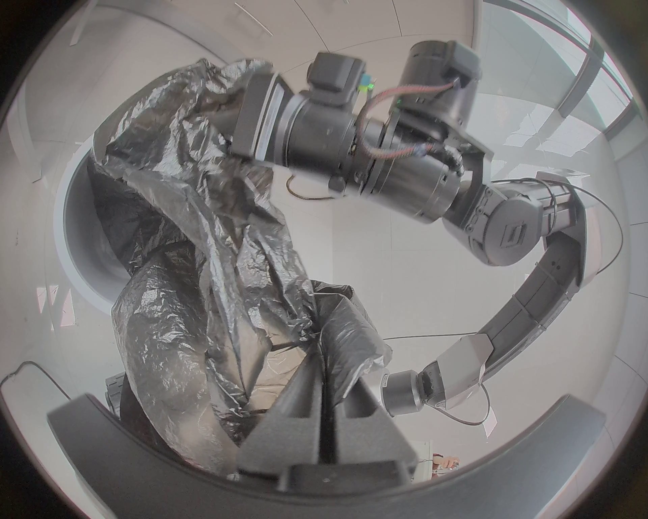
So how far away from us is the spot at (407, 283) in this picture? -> 98.5 centimeters
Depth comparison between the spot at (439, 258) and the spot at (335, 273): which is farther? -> The spot at (335, 273)
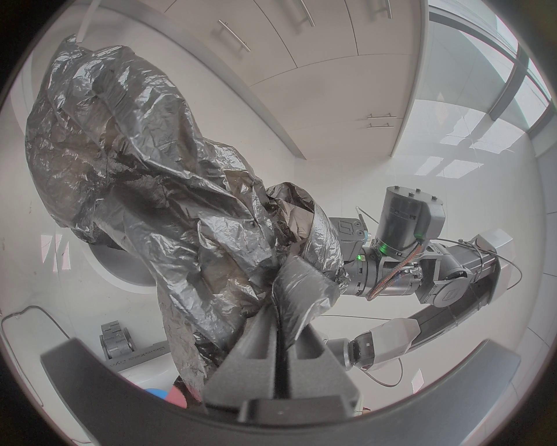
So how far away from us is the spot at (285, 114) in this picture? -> 67.0 centimeters
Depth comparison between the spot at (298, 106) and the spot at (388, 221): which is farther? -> The spot at (298, 106)
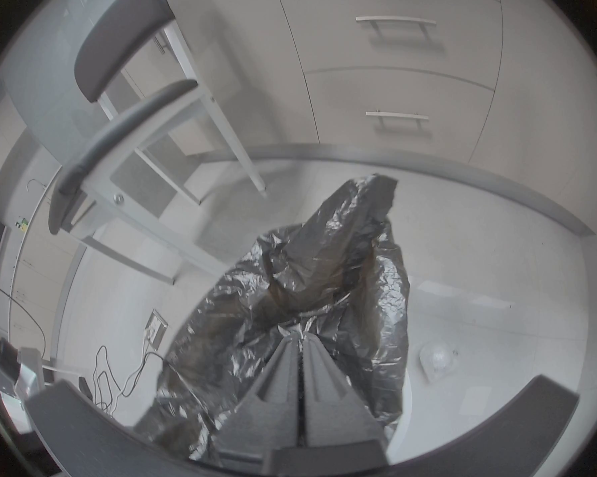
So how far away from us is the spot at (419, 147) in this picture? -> 38.4 centimeters
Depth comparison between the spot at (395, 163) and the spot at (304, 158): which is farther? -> The spot at (304, 158)
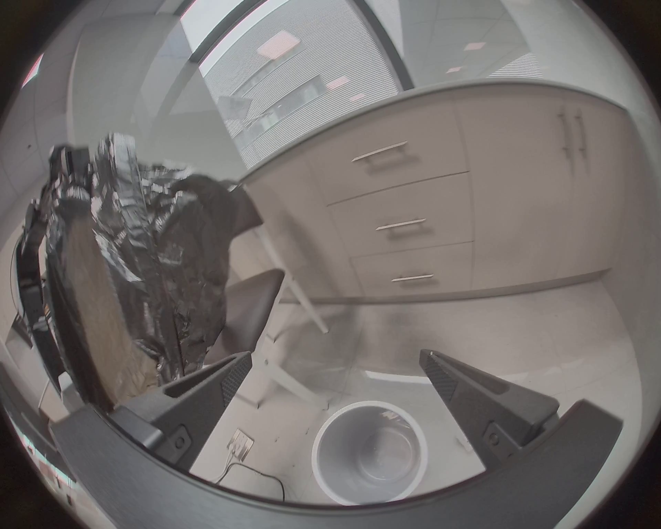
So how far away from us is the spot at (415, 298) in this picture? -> 78.4 centimeters
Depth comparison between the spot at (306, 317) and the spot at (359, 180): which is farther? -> The spot at (306, 317)
